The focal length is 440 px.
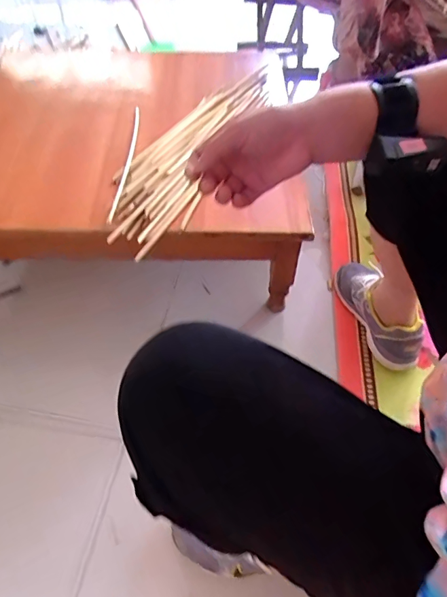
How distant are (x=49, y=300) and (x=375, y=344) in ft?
2.105

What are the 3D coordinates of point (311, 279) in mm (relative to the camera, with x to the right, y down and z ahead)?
(202, -44, 1016)

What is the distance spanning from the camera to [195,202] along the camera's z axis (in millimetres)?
755

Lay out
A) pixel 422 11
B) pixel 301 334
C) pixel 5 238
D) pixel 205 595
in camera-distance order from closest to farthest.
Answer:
pixel 205 595
pixel 5 238
pixel 301 334
pixel 422 11

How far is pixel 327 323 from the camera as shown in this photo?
104.7cm

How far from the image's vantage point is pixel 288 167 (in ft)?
1.383

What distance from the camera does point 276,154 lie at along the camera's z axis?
40.9 cm

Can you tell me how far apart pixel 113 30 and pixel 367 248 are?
1839mm

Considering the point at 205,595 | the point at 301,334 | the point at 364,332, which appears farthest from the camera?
the point at 301,334

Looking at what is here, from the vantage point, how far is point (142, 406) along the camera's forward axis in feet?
1.085

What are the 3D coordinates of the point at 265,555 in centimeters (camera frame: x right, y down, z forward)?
(3.2, 19.3, 33.3)

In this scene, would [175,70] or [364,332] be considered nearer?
[364,332]

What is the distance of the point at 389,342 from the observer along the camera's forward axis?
2.538 ft

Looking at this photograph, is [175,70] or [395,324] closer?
[395,324]

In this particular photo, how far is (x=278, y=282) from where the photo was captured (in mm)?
832

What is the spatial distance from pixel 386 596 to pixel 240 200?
1.164ft

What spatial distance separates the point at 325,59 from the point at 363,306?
1.247 m

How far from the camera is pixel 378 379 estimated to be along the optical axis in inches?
32.67

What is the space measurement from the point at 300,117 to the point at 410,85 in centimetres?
10.2

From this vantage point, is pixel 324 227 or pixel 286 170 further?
pixel 324 227

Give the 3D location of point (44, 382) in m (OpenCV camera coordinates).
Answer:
(-0.335, 0.157, 0.830)

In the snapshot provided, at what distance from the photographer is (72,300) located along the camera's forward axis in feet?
2.878

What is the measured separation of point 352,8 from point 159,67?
541mm
